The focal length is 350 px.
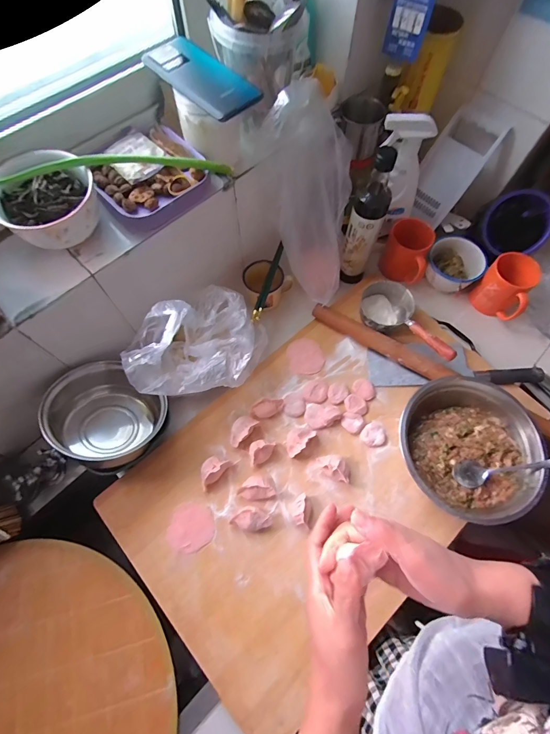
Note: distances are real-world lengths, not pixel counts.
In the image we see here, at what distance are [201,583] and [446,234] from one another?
0.784 metres

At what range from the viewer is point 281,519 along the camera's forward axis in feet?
1.725

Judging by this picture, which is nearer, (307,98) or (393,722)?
(393,722)

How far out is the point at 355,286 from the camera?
0.741 meters

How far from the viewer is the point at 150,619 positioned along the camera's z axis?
494mm

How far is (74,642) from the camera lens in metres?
0.474

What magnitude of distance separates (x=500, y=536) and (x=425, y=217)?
112.4 cm

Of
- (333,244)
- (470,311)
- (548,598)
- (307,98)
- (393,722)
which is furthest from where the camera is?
(470,311)

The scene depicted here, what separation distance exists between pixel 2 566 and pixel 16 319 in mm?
370

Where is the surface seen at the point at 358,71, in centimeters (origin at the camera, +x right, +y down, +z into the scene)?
(13.6, -48.1, 57.0)

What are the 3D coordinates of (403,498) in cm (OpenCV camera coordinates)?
(20.3, 20.9, 54.3)

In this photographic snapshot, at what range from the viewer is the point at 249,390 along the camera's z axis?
612 mm

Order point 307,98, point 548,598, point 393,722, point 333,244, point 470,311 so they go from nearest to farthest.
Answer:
1. point 548,598
2. point 393,722
3. point 307,98
4. point 333,244
5. point 470,311

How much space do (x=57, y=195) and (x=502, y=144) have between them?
2.502ft

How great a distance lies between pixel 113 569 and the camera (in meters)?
0.518

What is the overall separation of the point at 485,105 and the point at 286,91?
414 mm

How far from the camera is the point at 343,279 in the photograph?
739 millimetres

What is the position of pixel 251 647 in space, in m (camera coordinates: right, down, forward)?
(-0.032, 0.383, 0.466)

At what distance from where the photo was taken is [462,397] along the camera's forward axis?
1.948 feet

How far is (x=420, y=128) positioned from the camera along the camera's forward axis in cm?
55.1

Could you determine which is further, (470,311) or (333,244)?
(470,311)

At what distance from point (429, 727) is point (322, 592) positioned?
181 millimetres

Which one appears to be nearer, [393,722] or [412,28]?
[393,722]
